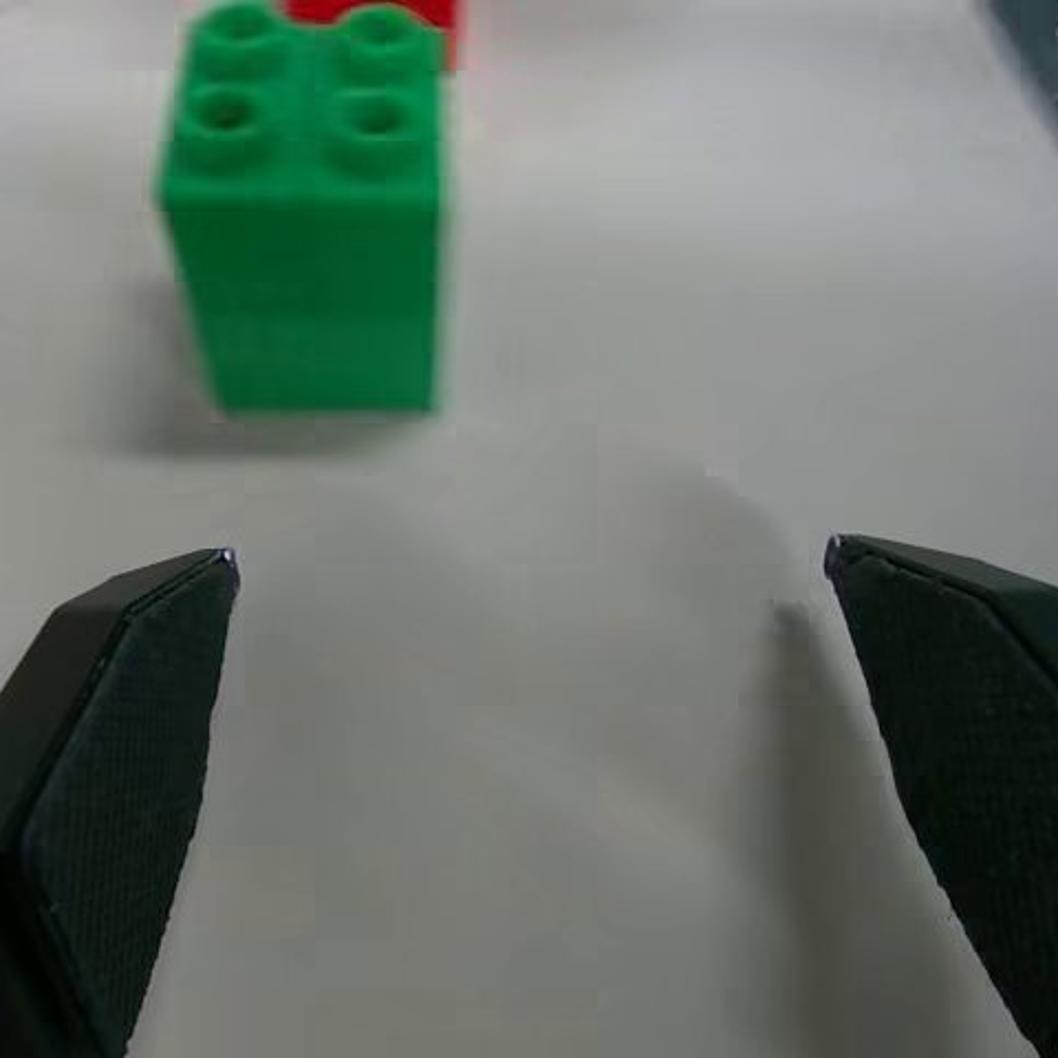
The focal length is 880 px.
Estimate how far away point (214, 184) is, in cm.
9.2
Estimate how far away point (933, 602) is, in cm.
8.0
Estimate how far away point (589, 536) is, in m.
0.111
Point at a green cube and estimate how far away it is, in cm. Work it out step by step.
Position in the image: (303, 166)
Endpoints: (164, 207), (441, 207)
Size in pixels = 441 - 164 = 277 px
Real size: about 3.0 cm
Depth = focal length * real size / size in pixels = 880 * 3.0 / 277 = 9.5 cm
